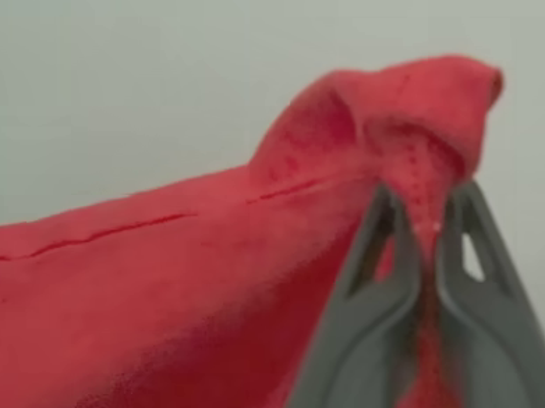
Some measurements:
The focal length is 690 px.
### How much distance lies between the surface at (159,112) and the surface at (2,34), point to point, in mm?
175 mm

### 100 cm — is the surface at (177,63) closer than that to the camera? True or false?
true

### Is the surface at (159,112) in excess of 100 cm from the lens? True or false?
false

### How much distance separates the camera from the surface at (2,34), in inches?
25.6 in

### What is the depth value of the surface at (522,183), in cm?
44.6 cm

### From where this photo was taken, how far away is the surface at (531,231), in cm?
45.1 cm

